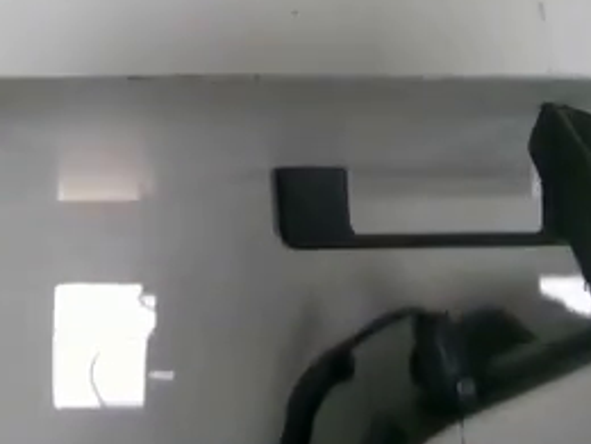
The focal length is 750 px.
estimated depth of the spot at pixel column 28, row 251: 25.4 cm
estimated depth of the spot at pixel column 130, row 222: 26.2 cm
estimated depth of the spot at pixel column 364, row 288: 27.8 cm
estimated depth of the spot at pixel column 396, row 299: 28.1 cm
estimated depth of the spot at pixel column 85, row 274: 25.9 cm
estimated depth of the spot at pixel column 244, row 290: 26.9 cm
